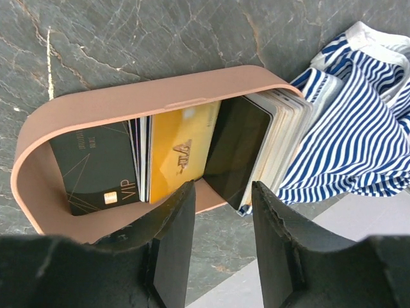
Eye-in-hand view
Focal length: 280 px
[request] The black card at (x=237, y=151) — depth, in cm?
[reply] 19.8
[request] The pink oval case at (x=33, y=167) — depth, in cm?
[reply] 15.7
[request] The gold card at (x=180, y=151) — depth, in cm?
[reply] 20.4
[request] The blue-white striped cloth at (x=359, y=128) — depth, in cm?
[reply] 26.1
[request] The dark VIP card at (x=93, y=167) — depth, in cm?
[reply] 18.8
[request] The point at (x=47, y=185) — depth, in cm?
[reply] 17.6
